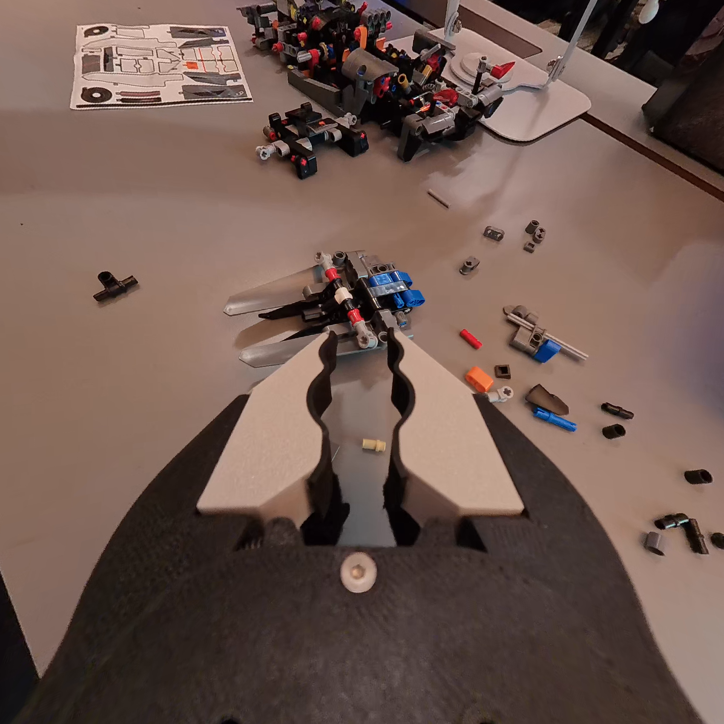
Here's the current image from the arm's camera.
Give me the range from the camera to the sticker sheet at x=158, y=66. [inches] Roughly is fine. 12 in
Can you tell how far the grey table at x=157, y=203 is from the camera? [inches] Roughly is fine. 9 in
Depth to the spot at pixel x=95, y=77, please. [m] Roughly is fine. 0.28 m
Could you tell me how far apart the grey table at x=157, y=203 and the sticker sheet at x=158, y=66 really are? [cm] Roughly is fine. 20 cm
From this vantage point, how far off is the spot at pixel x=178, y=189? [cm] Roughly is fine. 23 cm
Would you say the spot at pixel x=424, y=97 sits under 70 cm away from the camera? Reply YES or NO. YES
